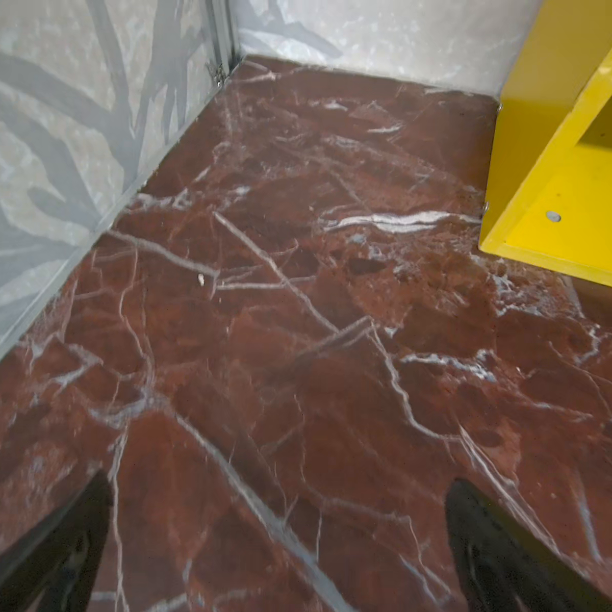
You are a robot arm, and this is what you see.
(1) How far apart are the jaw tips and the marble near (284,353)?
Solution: 130 millimeters
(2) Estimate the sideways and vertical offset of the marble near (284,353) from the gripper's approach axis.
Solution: right 5 millimeters / down 39 millimeters
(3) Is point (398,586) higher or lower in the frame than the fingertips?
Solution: lower
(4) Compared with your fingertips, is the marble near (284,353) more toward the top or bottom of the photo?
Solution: top
